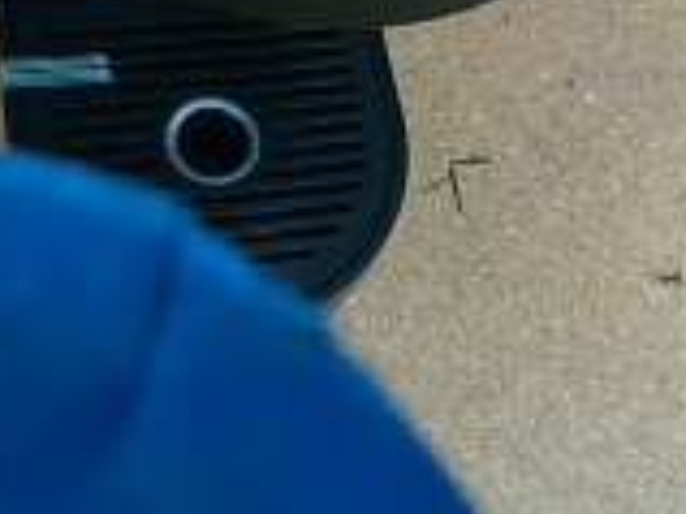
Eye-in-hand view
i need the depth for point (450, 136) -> Roughly 17.1 in.
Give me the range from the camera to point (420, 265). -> Roughly 16.4 in.
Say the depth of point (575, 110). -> Roughly 17.6 in.
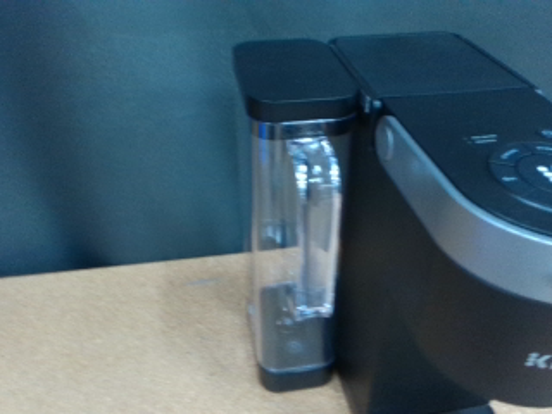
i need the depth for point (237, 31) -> Roughly 21.0 in.
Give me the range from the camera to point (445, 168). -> Roughly 10.8 in.
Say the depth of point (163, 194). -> Roughly 24.7 in.
